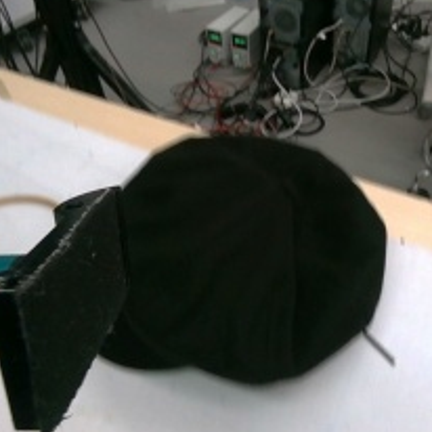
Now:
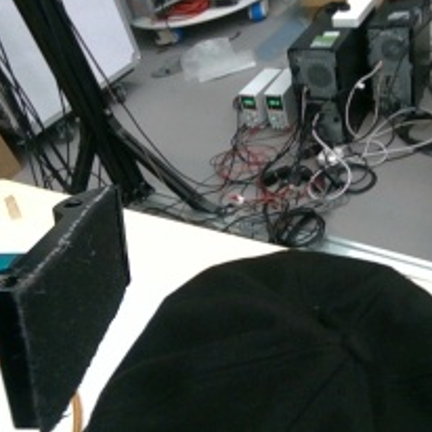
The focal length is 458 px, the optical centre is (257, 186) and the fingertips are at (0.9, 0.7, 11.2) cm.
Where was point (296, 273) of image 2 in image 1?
[251, 145]
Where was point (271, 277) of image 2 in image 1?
[232, 144]
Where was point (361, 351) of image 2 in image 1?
[292, 187]
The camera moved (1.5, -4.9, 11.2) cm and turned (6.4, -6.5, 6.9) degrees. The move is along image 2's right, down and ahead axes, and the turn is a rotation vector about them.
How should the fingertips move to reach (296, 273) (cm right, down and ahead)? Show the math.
In image 1: (251, 145)
Lens distortion: small
Without the rotation = (251, 145) rotated by (-6.4, 6.5, -6.9) degrees = (301, 194)
Disparity in y = 194 - 273 = -79 px
Pixels from centre = 194 - 186 = 8 px
Depth = (focal length * move down - pixels from centre * move ahead) / disparity = (458 * (-4.9) - 8 * 11.2) / (-79) = (-2244.2 - 89.6) / (-79) = -2333.8 / (-79) = 29.5 cm
Right of the camera = (x - centre x) * depth / focal length = (296 - 257) * 29.5 / 458 = 2.5 cm
Down from the camera = (y - centre y) * depth / focal length = (273 - 186) * 29.5 / 458 = 5.6 cm
From the fingertips = (right, down, depth) - fingertips = (2.5, 5.6, 29.5) - (0.9, 0.7, 11.2) = (1.6, 4.9, 18.3) cm
Would closing now pinch that exact spot? no
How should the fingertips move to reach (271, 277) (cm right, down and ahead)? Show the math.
In image 1: (232, 144)
Lens distortion: small
Without the rotation = (232, 144) rotated by (-6.4, 6.5, -6.9) degrees = (282, 195)
Disparity in y = 195 - 277 = -82 px
Pixels from centre = 195 - 186 = 9 px
Depth = (focal length * move down - pixels from centre * move ahead) / disparity = (458 * (-4.9) - 9 * 11.2) / (-82) = (-2244.2 - 100.8) / (-82) = -2345 / (-82) = 28.6 cm
Right of the camera = (x - centre x) * depth / focal length = (271 - 257) * 28.6 / 458 = 0.9 cm
Down from the camera = (y - centre y) * depth / focal length = (277 - 186) * 28.6 / 458 = 5.7 cm
From the fingertips = (right, down, depth) - fingertips = (0.9, 5.7, 28.6) - (0.9, 0.7, 11.2) = (0.0, 5.0, 17.4) cm
Would closing now pinch that exact spot? no
